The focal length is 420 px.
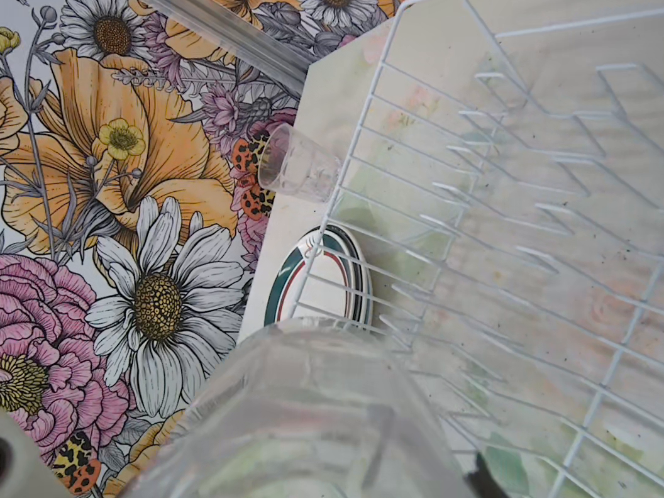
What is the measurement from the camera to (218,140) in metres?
0.729

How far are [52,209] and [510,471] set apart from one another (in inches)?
25.16

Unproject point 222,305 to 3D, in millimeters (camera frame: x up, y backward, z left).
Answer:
(-97, -749, 199)

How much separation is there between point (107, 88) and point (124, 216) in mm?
182

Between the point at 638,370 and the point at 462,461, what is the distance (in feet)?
0.462

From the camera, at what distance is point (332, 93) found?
0.657 metres

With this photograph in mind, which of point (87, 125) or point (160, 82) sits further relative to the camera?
point (160, 82)

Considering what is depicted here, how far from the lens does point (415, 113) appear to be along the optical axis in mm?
475

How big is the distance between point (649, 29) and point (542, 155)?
0.326 feet

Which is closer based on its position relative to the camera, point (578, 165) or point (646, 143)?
point (646, 143)

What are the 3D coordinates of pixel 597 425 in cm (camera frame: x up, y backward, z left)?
(-10.3, -27.1, -16.3)

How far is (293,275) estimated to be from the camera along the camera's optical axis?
54.9 centimetres

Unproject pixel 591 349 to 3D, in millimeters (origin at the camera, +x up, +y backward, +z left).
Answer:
(-62, -284, -167)

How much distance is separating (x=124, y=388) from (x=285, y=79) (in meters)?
0.576

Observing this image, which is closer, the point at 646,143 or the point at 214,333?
the point at 646,143

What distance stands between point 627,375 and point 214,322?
0.617 m

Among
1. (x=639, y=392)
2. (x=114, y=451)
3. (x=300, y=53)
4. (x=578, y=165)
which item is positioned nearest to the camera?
(x=639, y=392)

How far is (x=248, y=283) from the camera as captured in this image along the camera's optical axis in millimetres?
778

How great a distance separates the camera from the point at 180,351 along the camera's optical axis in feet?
2.324

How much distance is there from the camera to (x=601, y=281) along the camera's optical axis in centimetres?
29.0

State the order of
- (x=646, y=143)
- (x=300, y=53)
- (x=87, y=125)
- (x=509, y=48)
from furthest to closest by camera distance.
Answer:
(x=300, y=53)
(x=87, y=125)
(x=509, y=48)
(x=646, y=143)

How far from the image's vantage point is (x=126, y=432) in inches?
26.21

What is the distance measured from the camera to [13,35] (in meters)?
0.558
